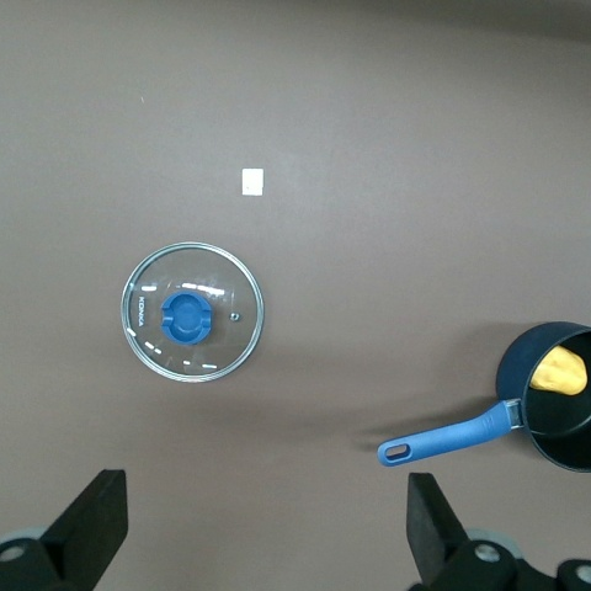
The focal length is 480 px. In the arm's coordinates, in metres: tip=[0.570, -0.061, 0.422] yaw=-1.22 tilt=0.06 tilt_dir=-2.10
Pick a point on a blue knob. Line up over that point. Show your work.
Blue knob: pixel (187, 310)
Going straight down, the gripper lands at: (277, 304)
Gap right in the picture: about -0.102 m
Gap up in the picture: about 0.000 m
Picture right, in the arm's axes = (cos(yaw), sin(yaw)) = (cos(-1.22), sin(-1.22)) = (0.344, -0.939)
Picture up, in the arm's axes = (-sin(yaw), cos(yaw)) = (0.939, 0.344)
Move = gap right * picture right + gap up * picture up = -0.102 * (0.344, -0.939) + 0.000 * (0.939, 0.344) = (-0.035, 0.096) m
New position = tip + move = (0.570, -0.061) + (-0.035, 0.096) = (0.535, 0.035) m
Distance to move = sqrt((-0.035)^2 + 0.096^2) = 0.102 m
Lined up before the move (within 0.02 m)? 0.102 >= 0.02, so no
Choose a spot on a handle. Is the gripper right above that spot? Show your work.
Handle: pixel (490, 425)
Going straight down, the gripper lands at: (277, 304)
Gap right in the picture: about 0.236 m
Gap up in the picture: about -0.130 m
Picture right, in the arm's axes = (cos(yaw), sin(yaw)) = (cos(-1.22), sin(-1.22)) = (0.344, -0.939)
Picture up, in the arm's axes = (-sin(yaw), cos(yaw)) = (0.939, 0.344)
Move = gap right * picture right + gap up * picture up = 0.236 * (0.344, -0.939) + (-0.130) * (0.939, 0.344) = (-0.041, -0.266) m
New position = tip + move = (0.570, -0.061) + (-0.041, -0.266) = (0.529, -0.327) m
Distance to move = sqrt((-0.041)^2 + (-0.266)^2) = 0.269 m
Lined up (within 0.02 m)? 0.269 >= 0.02, so no
